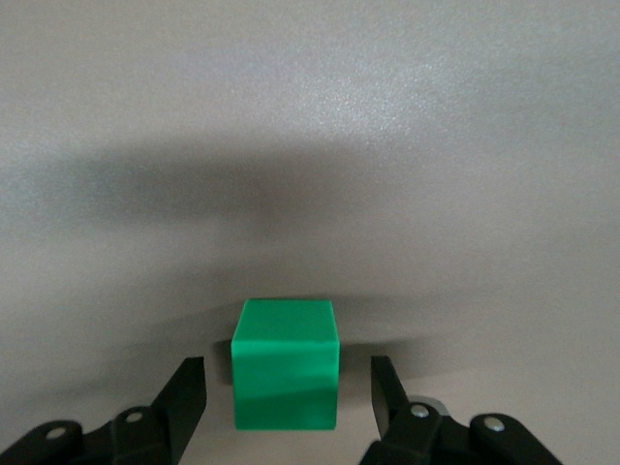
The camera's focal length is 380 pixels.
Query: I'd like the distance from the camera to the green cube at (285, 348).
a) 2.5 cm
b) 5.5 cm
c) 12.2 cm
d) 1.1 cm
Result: c
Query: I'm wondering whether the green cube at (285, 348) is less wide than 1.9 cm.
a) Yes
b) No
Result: b
